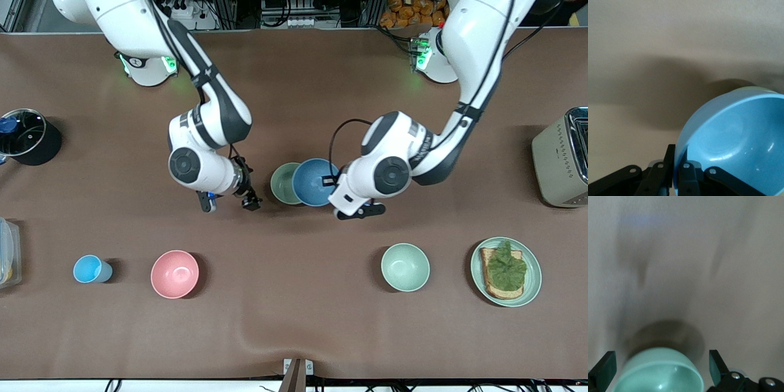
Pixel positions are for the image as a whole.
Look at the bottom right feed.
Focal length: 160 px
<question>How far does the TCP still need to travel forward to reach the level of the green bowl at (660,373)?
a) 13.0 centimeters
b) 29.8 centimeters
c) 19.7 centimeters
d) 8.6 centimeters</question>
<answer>d</answer>
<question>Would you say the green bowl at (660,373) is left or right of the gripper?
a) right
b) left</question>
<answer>b</answer>
